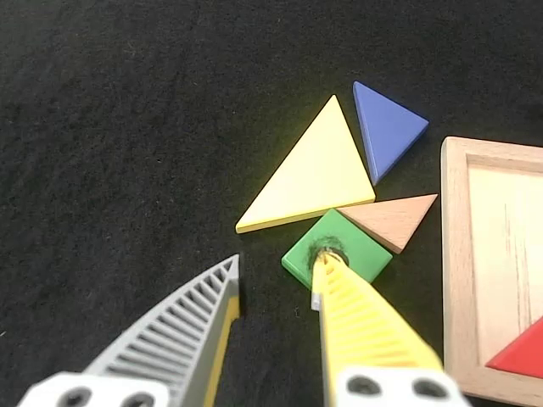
Work out how far the green square at pixel x=365, y=246 is from the camera's viewpoint. Answer in a sentence. The range from the camera to the green square at pixel x=365, y=246 is 169 mm.
Tell which is farther away: the surface at x=510, y=337 or the surface at x=181, y=201. Answer in a sentence. When the surface at x=510, y=337 and the surface at x=181, y=201 are compared by camera distance, the farther is the surface at x=181, y=201.
How much is the distance from the surface at x=227, y=164 to the yellow triangle at pixel x=314, y=174? Answer in a sentence. Going straight from the surface at x=227, y=164 to the yellow triangle at pixel x=314, y=174 covers 47 mm.
What depth would a depth sensor at the camera report for the surface at x=480, y=55? Answer in a sentence. The surface at x=480, y=55 appears at a camera distance of 229 mm.
Is the yellow triangle at pixel x=314, y=174 less than 450 mm from the camera? Write 1 for yes and 0 for no. 1
